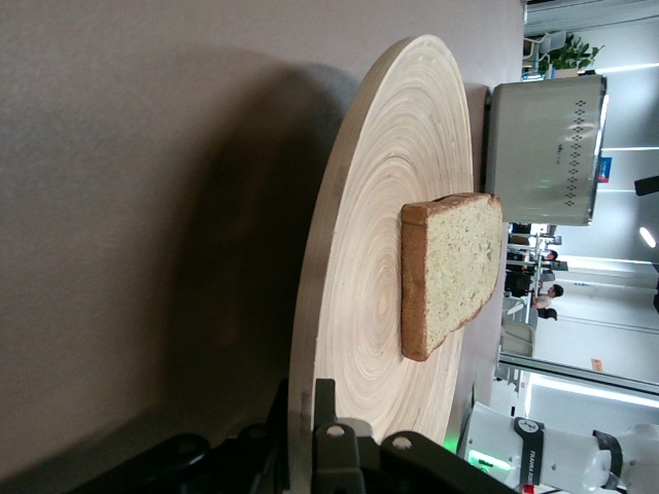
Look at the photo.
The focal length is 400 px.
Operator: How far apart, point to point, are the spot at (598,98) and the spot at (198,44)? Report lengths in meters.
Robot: 0.683
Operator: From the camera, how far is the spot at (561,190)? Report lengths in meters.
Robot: 0.657
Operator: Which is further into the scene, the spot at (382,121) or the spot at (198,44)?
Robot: spot at (382,121)
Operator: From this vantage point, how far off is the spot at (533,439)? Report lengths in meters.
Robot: 0.770
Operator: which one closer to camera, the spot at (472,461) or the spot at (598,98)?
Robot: spot at (598,98)
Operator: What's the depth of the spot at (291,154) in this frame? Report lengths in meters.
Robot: 0.195
